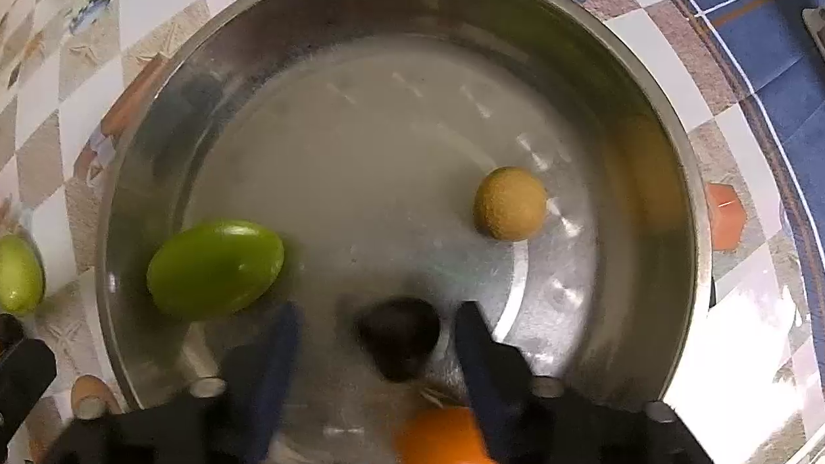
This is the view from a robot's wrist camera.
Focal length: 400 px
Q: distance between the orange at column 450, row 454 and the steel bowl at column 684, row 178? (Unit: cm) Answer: Roughly 11.5 cm in a straight line.
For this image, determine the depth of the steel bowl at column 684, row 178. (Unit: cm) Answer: About 10.3 cm.
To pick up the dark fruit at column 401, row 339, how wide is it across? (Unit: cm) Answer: That'd be about 2.7 cm.
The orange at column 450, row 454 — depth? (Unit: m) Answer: Somewhere near 0.105 m.
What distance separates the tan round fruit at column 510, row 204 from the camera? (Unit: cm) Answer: 12.5 cm, roughly.
